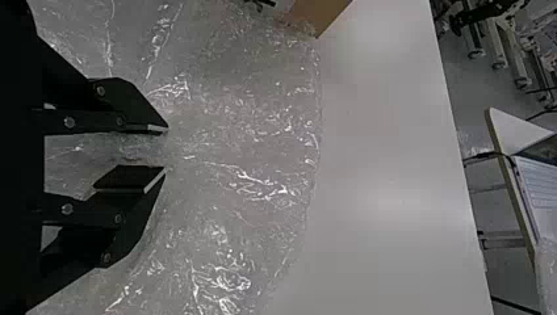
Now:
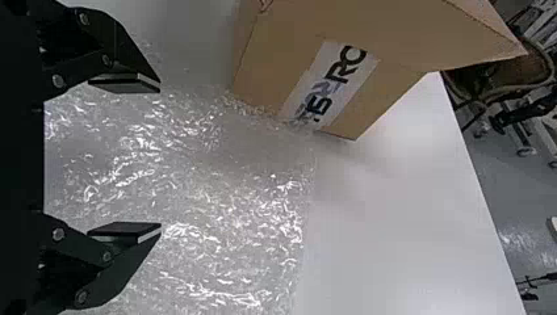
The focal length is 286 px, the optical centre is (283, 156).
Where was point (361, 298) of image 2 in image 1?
[346, 162]
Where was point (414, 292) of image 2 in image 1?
[386, 158]
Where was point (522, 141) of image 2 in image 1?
[474, 42]
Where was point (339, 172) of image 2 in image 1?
[324, 55]
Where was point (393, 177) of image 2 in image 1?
[372, 62]
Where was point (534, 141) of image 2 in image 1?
[485, 42]
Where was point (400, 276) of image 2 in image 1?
[375, 146]
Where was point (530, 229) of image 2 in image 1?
[466, 124]
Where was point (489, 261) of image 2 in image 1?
[444, 136]
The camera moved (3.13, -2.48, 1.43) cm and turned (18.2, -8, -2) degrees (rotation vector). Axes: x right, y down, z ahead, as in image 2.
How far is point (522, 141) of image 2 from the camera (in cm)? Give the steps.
Same point in image 1: (474, 42)
Lens distortion: small
Without the rotation = (474, 42) rotated by (-18.2, 8, 2) degrees = (524, 139)
Disparity in x = 524 − 522 = 2 px, too small to triangulate
Depth by eye ≈ 278.5 cm
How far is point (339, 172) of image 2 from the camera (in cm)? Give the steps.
Same point in image 1: (324, 55)
Lens distortion: small
Without the rotation = (324, 55) rotated by (-18.2, 8, 2) degrees = (364, 150)
Disparity in x = 364 − 339 = 25 px
Pixels from centre = 364 − 283 = 81 px
Depth = (focal length × move right − pixels from centre × move ahead) / disparity = (286 × 3.13 − 81 × 1.43) / 25 = (895.18 − 115.83) / 25 = 779.35 / 25 = 31.2 cm
